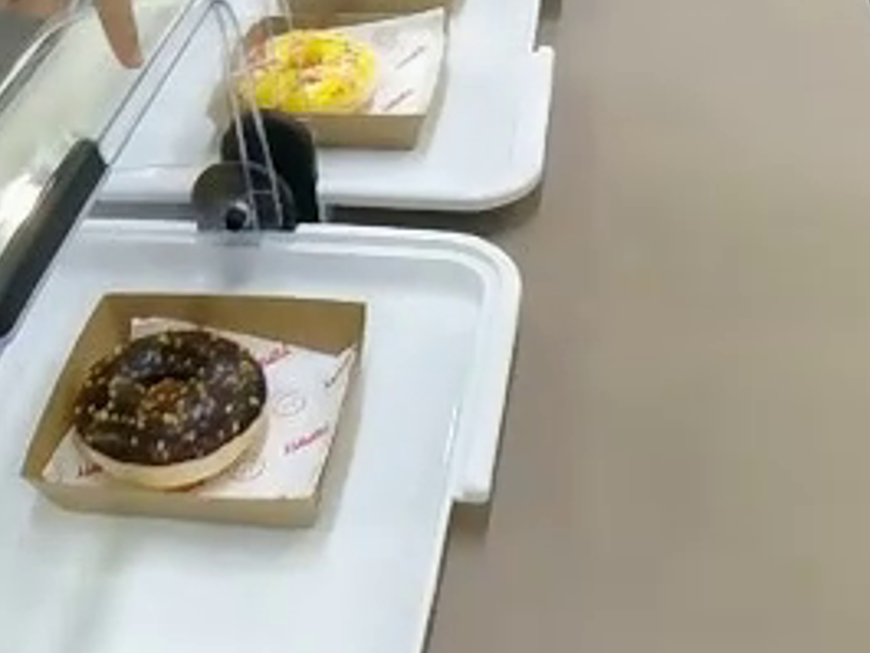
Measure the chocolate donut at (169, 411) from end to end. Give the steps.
Actual size ≈ 9.0 cm
Opposite edges: (73, 408), (264, 408)
Size in pixels = 264 − 73 = 191 px
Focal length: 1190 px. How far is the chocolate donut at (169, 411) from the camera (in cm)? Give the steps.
Depth = focal length × actual size ÷ size in pixels = 1190 × 9.0 ÷ 191 = 56.1 cm
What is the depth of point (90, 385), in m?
0.562
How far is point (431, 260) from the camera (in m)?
0.620
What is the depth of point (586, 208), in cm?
67.4
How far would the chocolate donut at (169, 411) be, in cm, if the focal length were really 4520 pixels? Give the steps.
Depth = focal length × actual size ÷ size in pixels = 4520 × 9.0 ÷ 191 = 213.0 cm
